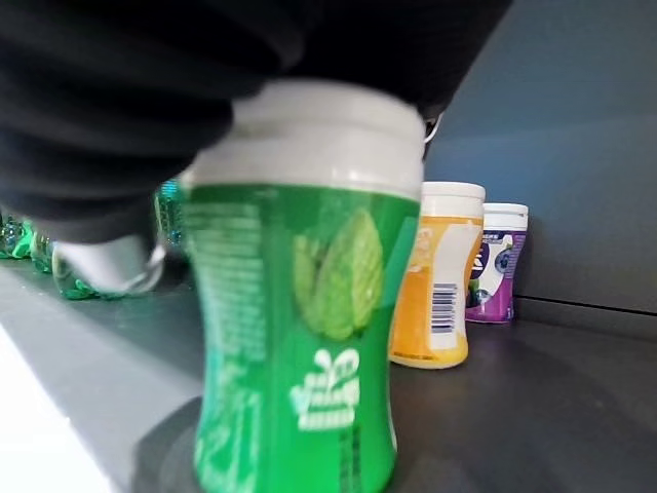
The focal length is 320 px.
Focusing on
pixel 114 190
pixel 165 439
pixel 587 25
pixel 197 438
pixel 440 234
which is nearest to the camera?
pixel 114 190

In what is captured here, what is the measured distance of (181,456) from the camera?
0.310ft

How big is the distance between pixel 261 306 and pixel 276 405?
19 millimetres

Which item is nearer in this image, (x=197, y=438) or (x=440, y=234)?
(x=197, y=438)

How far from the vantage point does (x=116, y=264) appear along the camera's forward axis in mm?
87

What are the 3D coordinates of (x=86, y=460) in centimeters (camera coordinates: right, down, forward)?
(-6.4, 5.6, 9.2)

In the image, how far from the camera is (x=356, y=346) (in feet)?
0.212

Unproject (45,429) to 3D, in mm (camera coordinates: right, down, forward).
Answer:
(-88, 55, 107)

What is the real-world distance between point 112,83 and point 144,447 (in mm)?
100

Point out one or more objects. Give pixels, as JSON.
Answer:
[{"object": "white cap", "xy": [313, 144]}, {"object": "purple bottle", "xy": [498, 261]}, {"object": "orange bottle", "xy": [440, 278]}]

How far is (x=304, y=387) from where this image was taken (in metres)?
0.062

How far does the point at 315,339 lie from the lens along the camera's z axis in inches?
2.41

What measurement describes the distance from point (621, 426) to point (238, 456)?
0.471ft

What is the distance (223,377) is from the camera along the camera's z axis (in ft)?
0.222

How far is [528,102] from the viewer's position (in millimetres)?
320

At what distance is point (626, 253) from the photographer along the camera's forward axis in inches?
10.24

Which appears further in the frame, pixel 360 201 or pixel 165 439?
pixel 165 439

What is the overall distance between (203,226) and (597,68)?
379 mm
